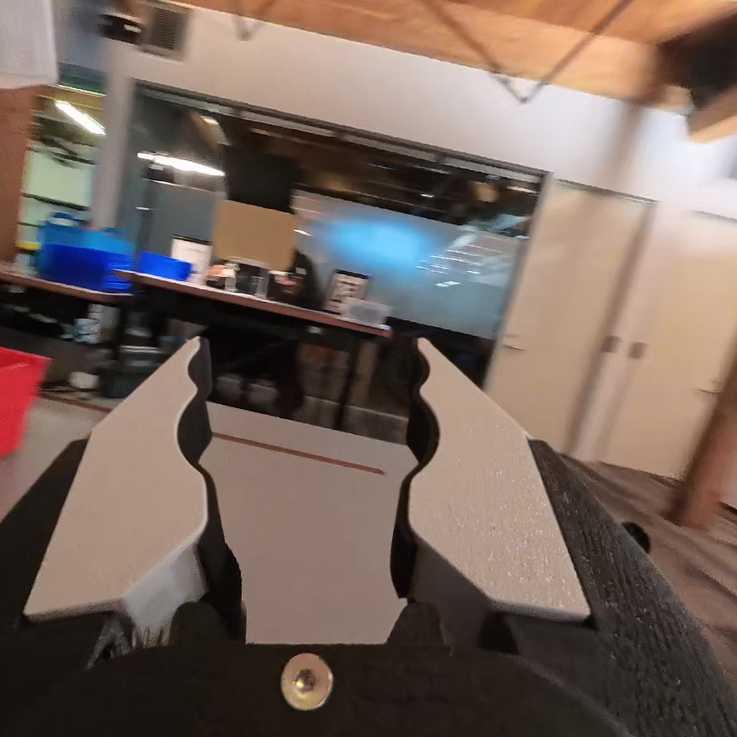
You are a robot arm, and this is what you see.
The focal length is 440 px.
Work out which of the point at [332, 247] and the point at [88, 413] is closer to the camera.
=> point at [88, 413]
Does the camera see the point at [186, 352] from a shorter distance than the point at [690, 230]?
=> yes
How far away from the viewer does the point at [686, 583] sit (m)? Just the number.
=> 2.32
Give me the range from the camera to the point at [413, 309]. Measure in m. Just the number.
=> 4.20
